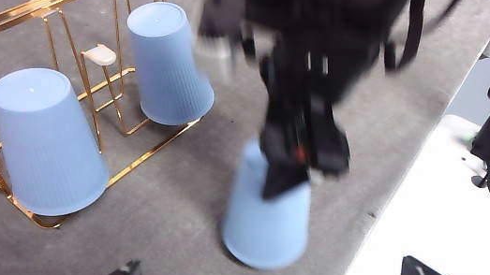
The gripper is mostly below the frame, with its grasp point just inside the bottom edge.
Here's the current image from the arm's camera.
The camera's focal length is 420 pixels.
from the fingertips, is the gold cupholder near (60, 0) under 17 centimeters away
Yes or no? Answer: no
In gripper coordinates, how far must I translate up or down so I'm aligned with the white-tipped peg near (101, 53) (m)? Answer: Shift 0.035 meters up.
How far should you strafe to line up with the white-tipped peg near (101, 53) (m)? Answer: Probably 0.151 meters to the left.
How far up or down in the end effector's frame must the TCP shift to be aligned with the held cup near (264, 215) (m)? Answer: For the arm to point straight at the held cup near (264, 215), its up/down shift in the tool frame is 0.089 meters down.
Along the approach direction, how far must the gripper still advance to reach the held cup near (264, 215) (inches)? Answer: The held cup near (264, 215) is 8.3 inches ahead.
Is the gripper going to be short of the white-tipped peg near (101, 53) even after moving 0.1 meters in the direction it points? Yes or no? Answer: yes
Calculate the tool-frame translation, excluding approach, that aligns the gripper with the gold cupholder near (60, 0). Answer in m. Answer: The gripper should go 0.182 meters to the left and 0.078 meters up.
